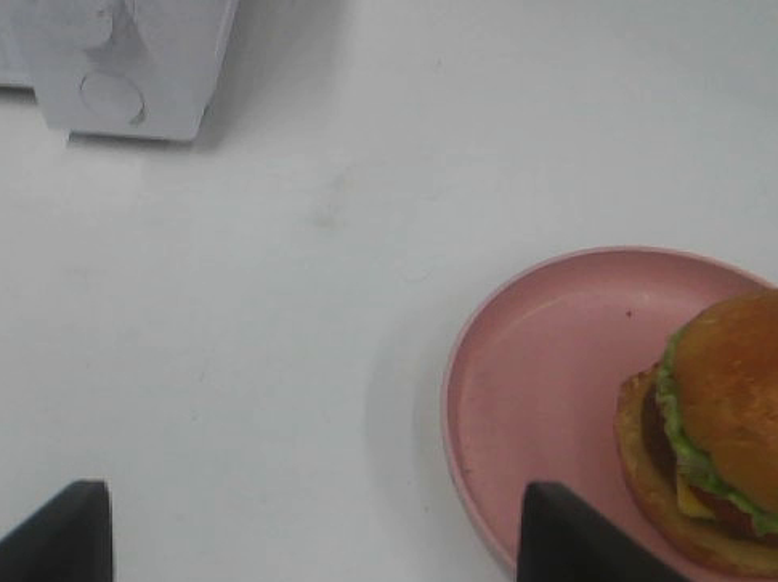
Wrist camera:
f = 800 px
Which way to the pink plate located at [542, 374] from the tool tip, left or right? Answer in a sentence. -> From the hand's current position, the pink plate located at [542, 374] is to the right.
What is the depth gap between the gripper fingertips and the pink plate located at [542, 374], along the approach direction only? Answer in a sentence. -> The forward offset of the pink plate located at [542, 374] from the gripper's fingertips along the tool axis is 10.4 inches.
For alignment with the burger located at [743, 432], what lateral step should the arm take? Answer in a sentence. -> The off-center distance of the burger located at [743, 432] from the gripper centerline is 6.3 inches right.
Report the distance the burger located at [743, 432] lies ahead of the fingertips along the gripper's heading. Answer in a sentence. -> Measured along the approach axis, the fingertips are short of the burger located at [743, 432] by 6.3 inches.
